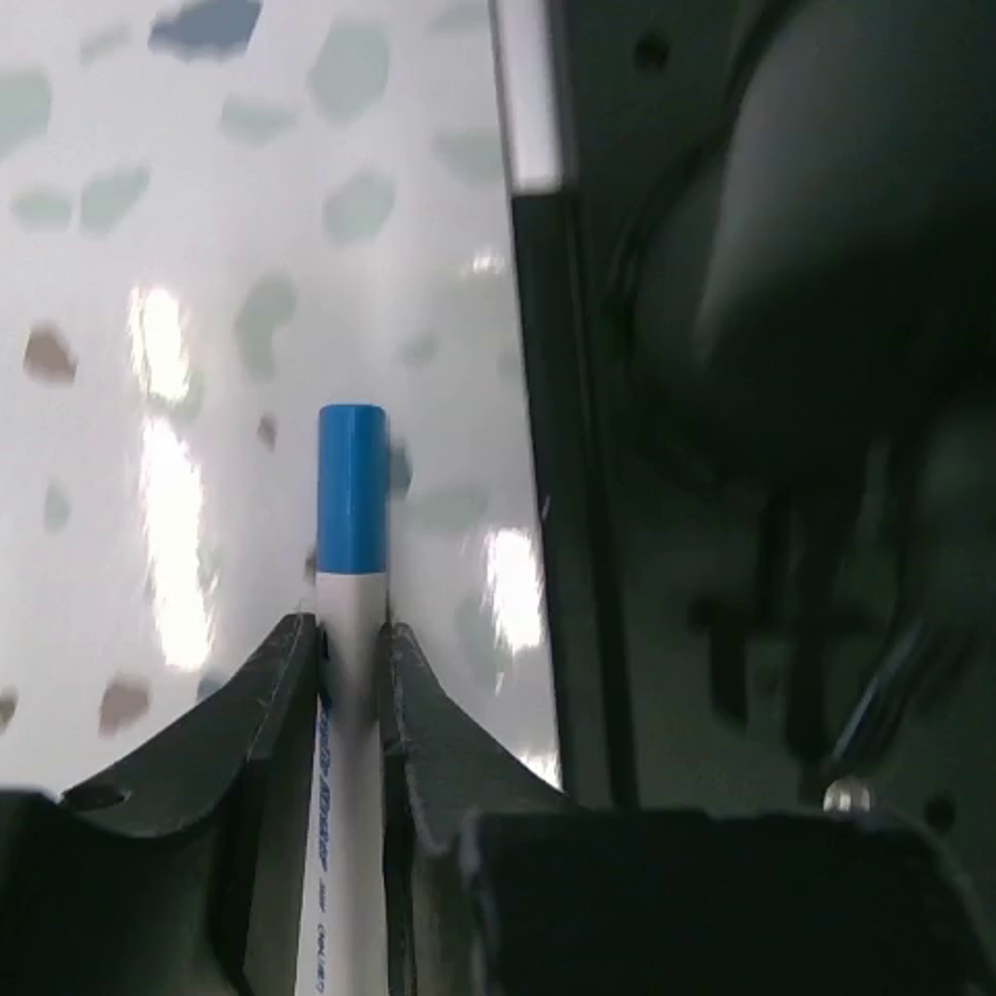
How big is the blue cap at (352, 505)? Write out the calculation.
True size: about 2.9 cm
Opposite edges: (352, 405), (352, 573)
Size in pixels = 573 - 405 = 168 px
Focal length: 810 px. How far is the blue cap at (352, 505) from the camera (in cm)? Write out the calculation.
Depth = focal length * true size / size in pixels = 810 * 2.9 / 168 = 14.0 cm
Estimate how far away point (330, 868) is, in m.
0.144
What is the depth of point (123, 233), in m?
0.152
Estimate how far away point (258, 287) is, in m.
0.152
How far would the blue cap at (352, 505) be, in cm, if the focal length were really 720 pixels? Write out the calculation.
Depth = focal length * true size / size in pixels = 720 * 2.9 / 168 = 12.4 cm
